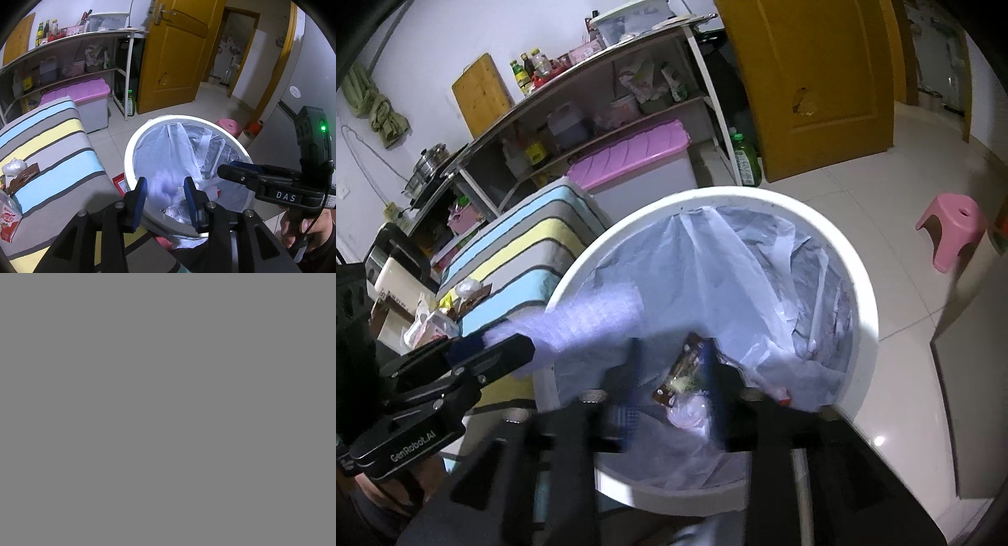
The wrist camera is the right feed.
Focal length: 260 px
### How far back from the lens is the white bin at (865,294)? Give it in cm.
11.4

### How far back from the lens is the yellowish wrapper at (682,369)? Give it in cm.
27.3

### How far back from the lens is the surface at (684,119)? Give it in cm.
108.3

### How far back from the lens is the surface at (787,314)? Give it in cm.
24.2

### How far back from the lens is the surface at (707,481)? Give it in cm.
10.5

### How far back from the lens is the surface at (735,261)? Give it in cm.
24.8

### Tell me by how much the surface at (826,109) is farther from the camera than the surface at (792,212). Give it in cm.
55.0

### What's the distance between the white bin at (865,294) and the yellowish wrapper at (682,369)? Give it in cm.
20.5

